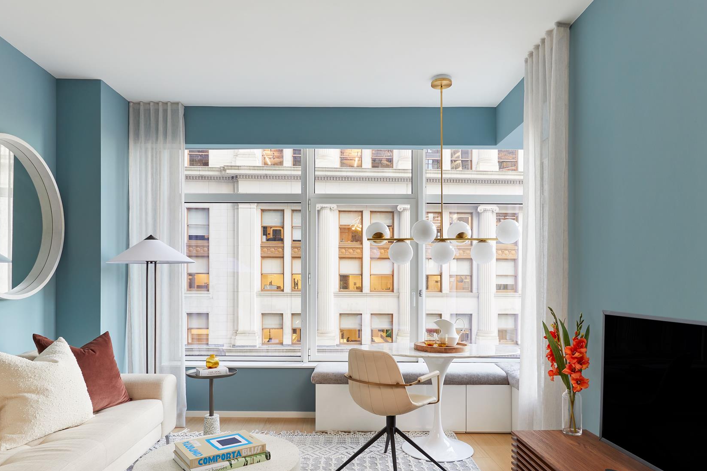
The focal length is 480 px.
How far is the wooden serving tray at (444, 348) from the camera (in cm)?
337.9
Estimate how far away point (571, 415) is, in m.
2.357
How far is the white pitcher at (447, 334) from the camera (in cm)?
344.5
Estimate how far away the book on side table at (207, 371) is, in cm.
341.0
